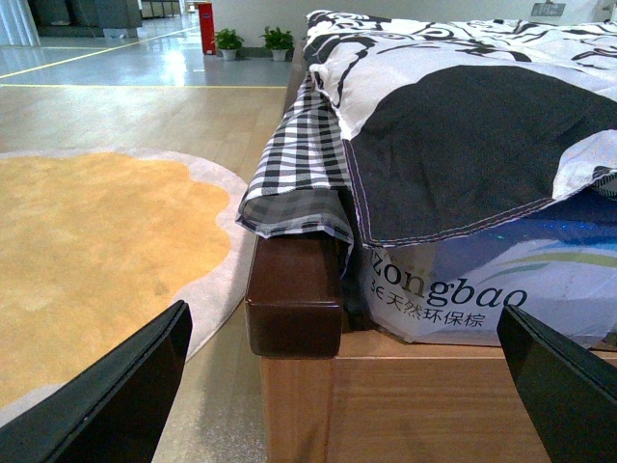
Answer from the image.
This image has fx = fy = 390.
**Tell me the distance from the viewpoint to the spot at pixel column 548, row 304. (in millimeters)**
193 millimeters

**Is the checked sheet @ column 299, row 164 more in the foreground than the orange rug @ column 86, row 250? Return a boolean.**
true

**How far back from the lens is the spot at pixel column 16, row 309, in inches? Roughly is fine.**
31 inches

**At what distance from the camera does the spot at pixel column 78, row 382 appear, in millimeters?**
69 millimeters

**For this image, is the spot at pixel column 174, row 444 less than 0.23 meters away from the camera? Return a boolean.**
false

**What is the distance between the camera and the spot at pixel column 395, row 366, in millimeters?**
224 millimeters

